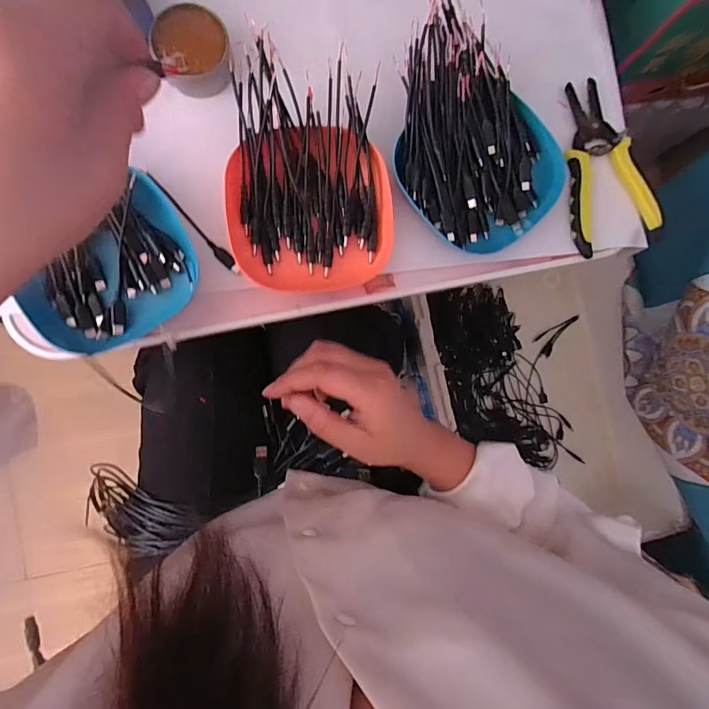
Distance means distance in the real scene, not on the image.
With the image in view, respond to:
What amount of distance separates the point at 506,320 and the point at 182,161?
661 millimetres

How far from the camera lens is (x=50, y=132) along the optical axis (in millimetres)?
152

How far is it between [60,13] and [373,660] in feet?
0.933

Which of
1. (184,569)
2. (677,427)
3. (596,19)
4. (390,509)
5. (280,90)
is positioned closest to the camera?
(184,569)

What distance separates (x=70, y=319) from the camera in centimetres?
35.6

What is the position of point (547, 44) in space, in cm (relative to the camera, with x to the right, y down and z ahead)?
(18.8, -30.2, 41.2)

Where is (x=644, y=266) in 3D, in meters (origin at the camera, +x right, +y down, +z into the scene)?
(0.515, -0.157, 0.752)

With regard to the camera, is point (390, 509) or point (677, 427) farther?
point (677, 427)

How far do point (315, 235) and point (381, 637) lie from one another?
30.2 centimetres

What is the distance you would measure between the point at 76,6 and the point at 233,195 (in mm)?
209

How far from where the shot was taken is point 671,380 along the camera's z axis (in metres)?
0.689

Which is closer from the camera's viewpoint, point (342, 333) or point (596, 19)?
point (596, 19)

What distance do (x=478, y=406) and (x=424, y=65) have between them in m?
0.650

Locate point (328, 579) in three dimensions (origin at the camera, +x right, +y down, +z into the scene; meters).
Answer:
(-0.015, 0.129, 0.243)

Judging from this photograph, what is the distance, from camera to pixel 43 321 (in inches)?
13.14

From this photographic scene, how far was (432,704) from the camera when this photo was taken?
0.582ft

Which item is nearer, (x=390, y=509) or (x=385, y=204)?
(x=390, y=509)

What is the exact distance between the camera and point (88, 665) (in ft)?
0.617

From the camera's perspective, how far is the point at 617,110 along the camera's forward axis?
16.22 inches

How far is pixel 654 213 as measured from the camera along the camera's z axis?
1.339 ft

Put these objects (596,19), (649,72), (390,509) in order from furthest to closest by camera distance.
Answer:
(649,72) → (596,19) → (390,509)

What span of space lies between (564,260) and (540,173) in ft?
0.279

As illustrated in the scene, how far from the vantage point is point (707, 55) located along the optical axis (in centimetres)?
62.2
